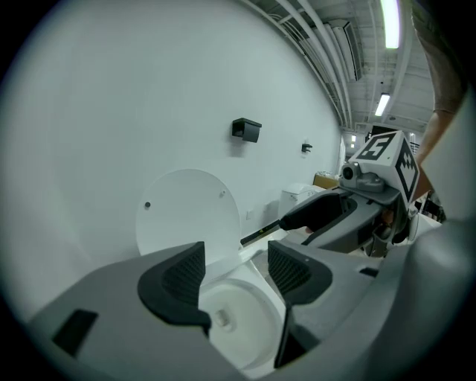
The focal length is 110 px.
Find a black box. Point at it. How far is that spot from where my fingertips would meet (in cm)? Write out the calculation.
Where the fingertips would meet: at (245, 239), depth ≈ 11.0 cm
Black box: at (246, 129), depth ≈ 64.2 cm
Forward = object depth - fingertip depth = 64.2 - 11.0 = 53.2 cm
Right of the fingertips ≈ 4.8 cm
Down from the fingertips ≈ -41.3 cm
Straight-line distance = sqrt(forward^2 + right^2 + down^2) = sqrt(53.2^2 + 4.8^2 + (-41.3)^2) = 67.5 cm
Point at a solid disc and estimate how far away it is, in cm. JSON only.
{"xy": [189, 216], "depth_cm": 36.0}
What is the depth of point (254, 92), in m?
0.70
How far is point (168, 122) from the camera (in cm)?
46.3
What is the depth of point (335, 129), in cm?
267.2
